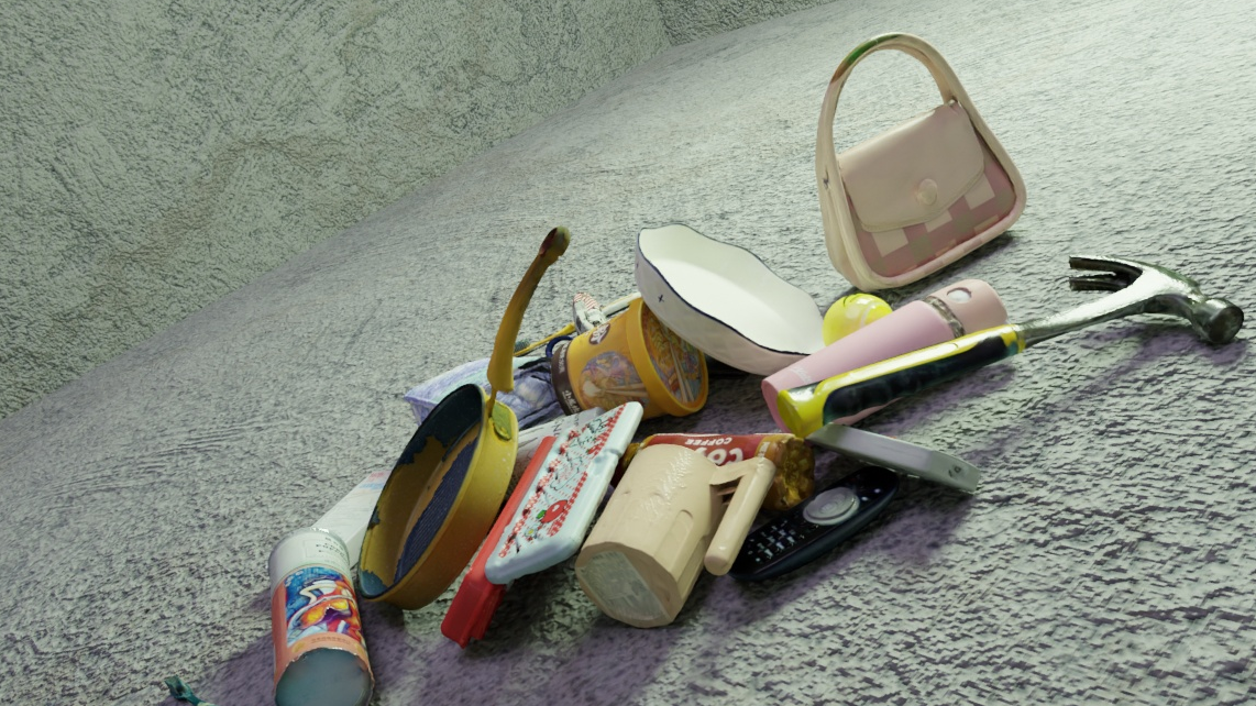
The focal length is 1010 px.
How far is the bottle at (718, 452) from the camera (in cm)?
78.6
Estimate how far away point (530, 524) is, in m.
0.75
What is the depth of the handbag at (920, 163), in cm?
98.9
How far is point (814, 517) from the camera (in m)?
0.68
